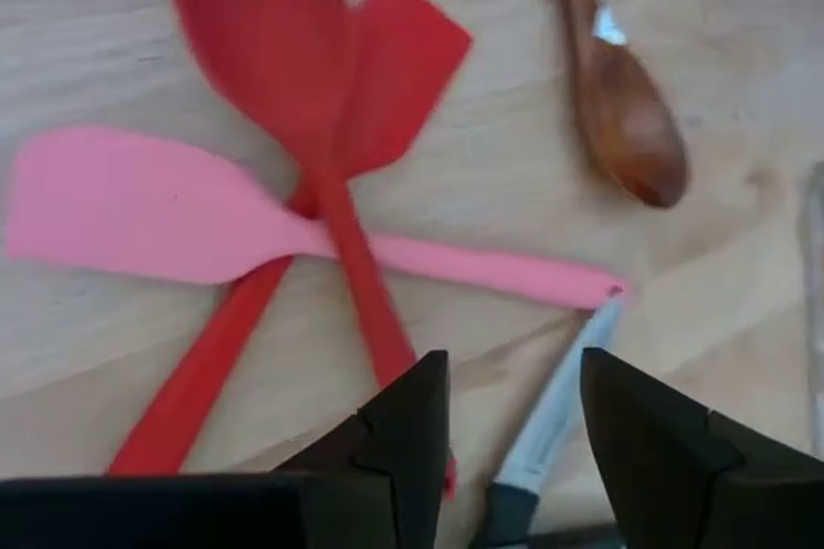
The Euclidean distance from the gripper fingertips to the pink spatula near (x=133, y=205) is 110mm.
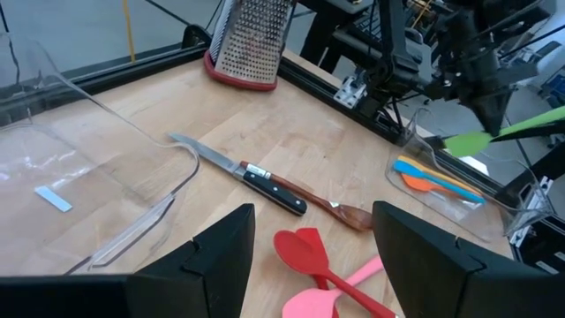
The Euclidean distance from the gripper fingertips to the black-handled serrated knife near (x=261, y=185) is 284mm.
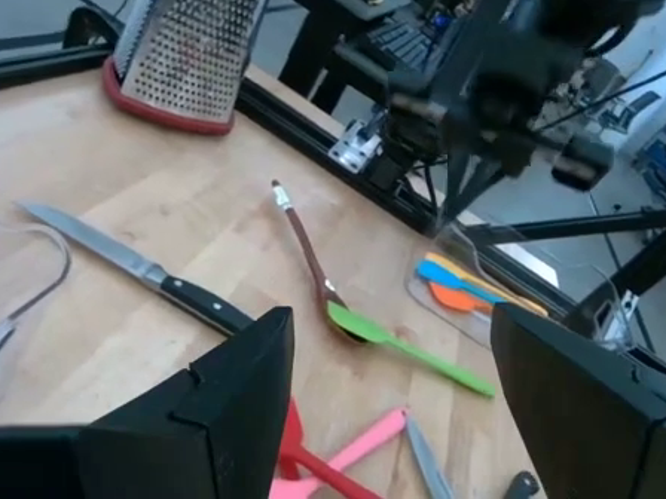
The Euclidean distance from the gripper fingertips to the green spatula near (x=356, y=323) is 352mm.
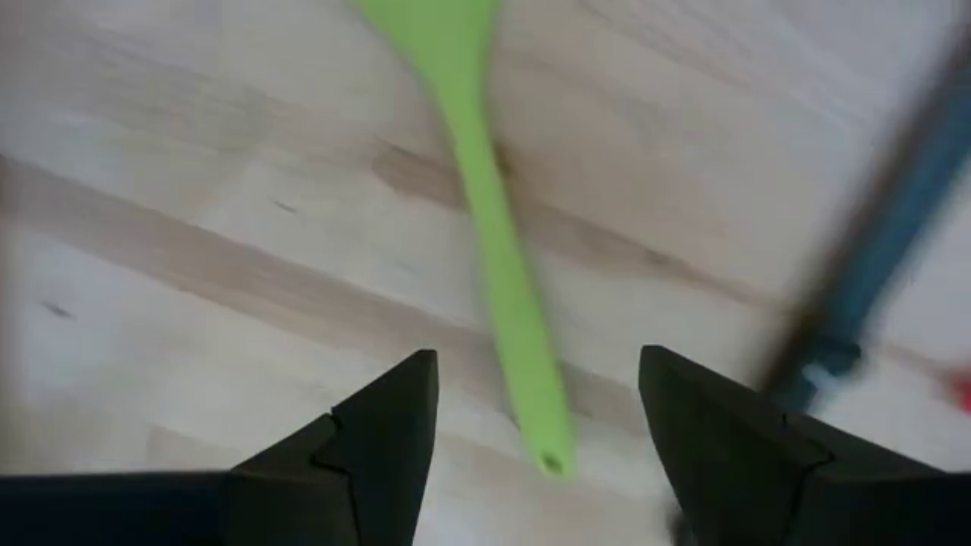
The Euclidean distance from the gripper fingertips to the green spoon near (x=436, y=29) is 88mm.
